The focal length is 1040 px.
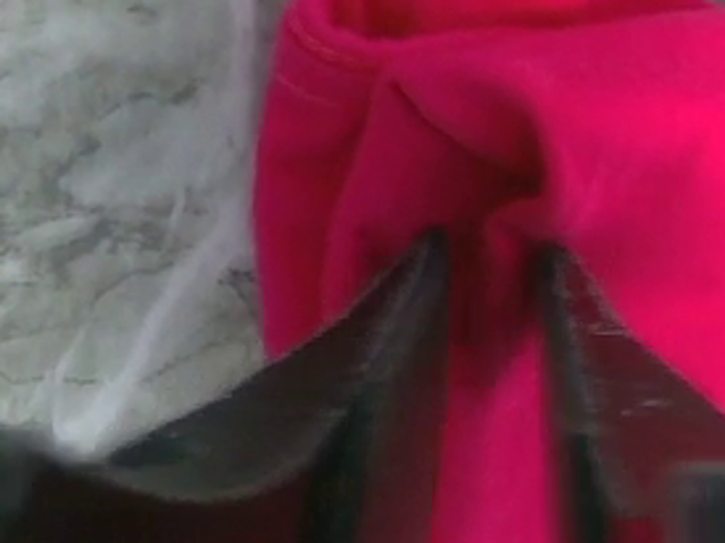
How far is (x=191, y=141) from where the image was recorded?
0.465 ft

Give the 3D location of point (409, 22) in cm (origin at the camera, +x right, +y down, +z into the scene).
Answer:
(0.6, -3.4, 14.1)

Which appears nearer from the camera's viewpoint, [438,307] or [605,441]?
[605,441]

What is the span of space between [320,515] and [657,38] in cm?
9.3

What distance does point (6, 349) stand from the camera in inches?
5.78

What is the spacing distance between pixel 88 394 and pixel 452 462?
5.4 cm

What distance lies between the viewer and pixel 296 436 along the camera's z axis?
8.4 centimetres

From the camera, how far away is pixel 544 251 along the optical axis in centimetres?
14.0

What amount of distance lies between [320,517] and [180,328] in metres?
0.074

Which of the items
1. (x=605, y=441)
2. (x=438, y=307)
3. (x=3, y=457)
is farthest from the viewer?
(x=438, y=307)

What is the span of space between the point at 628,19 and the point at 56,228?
0.084m

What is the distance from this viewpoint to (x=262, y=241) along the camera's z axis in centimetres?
15.0

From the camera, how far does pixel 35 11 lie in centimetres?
12.6

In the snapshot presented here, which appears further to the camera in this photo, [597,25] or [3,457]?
[597,25]

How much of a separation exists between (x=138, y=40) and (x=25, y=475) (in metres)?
0.097

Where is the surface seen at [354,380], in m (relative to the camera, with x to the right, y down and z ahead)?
(0.000, 0.010, 0.098)

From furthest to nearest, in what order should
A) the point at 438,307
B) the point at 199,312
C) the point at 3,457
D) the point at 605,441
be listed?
the point at 199,312
the point at 438,307
the point at 605,441
the point at 3,457

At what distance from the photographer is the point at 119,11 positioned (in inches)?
5.10

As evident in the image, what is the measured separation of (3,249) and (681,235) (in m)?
0.096

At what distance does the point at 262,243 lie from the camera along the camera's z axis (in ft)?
0.493

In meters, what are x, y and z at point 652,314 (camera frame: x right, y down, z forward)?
(0.046, 0.007, 0.161)

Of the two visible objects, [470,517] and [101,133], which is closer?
[101,133]

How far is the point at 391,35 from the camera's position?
0.464ft
